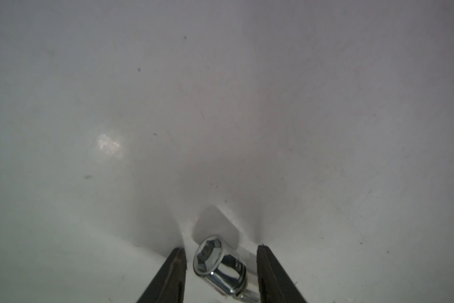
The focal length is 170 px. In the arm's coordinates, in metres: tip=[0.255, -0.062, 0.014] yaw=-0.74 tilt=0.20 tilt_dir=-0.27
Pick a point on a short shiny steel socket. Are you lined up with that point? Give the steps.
Short shiny steel socket: at (219, 265)
Going straight down, the gripper lands at: (214, 252)
Offset right in the image ≈ 0.001 m
Offset up in the image ≈ 0.003 m
Image right, in the arm's axes = (cos(yaw), sin(yaw)) = (cos(-0.74), sin(-0.74)) = (0.738, -0.674)
Image up, in the arm's axes = (-sin(yaw), cos(yaw)) = (0.674, 0.738)
Move = offset right × image right + offset up × image up = 0.001 × (0.738, -0.674) + 0.003 × (0.674, 0.738) = (0.003, 0.002) m
Goal = tip + move = (0.255, -0.062) + (0.003, 0.002) = (0.258, -0.060) m
Distance to move = √(0.003² + 0.002²) = 0.004 m
Lined up (within 0.02 m)? 0.004 < 0.02, so yes
